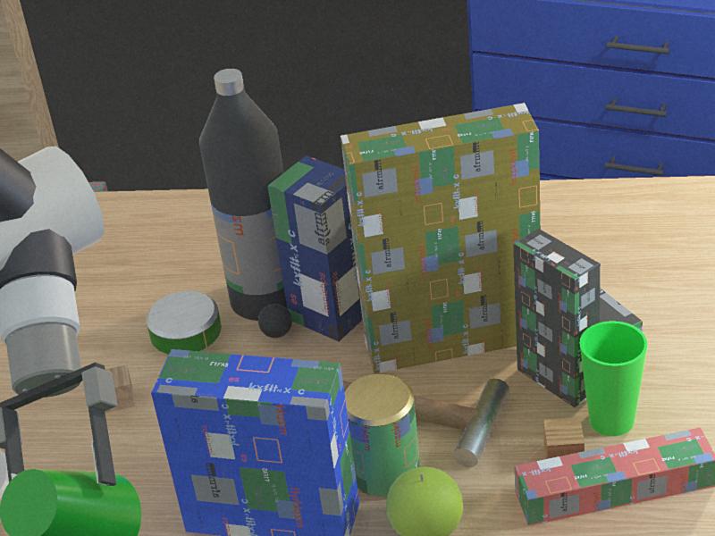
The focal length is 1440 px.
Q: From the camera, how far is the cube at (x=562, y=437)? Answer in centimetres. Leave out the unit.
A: 146
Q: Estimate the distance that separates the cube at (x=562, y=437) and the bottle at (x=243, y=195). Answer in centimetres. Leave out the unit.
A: 44
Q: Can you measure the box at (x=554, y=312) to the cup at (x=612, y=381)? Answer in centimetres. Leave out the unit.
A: 10
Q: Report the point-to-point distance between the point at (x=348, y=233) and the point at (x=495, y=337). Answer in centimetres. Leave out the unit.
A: 20
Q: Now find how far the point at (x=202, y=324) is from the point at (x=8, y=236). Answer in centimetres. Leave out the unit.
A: 47
